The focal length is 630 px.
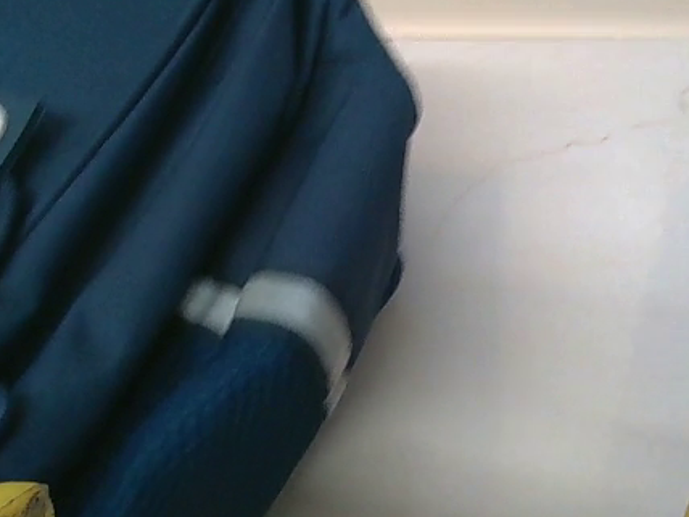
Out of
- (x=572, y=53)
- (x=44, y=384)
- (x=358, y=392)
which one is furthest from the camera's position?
(x=572, y=53)

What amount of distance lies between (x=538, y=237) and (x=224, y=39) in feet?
0.493

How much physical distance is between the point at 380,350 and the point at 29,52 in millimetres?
147

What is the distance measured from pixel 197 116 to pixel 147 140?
1.6cm

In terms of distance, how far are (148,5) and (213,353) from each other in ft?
0.370

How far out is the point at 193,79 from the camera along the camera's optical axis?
0.606 feet

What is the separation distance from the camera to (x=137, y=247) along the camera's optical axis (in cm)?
15.8

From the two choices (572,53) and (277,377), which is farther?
(572,53)

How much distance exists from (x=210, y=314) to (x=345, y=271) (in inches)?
1.43

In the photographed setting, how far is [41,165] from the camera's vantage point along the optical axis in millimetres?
164

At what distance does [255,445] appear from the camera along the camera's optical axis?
0.139 meters

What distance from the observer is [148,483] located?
0.398 ft

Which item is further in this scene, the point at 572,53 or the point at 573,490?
the point at 572,53

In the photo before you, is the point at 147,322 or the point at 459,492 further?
the point at 459,492

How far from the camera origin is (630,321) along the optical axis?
0.225 meters

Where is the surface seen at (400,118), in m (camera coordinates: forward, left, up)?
(0.187, -0.016, 0.041)

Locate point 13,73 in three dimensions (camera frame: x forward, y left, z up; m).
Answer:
(0.184, 0.094, 0.053)

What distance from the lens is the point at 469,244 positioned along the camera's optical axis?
0.270 meters

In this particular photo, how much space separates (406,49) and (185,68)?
0.906 ft

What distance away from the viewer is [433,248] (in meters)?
0.270

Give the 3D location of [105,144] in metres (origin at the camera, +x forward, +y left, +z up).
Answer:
(0.168, 0.062, 0.030)

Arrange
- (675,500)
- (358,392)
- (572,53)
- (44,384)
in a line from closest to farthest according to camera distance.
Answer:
(44,384), (675,500), (358,392), (572,53)

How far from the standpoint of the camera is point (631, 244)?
0.255 metres
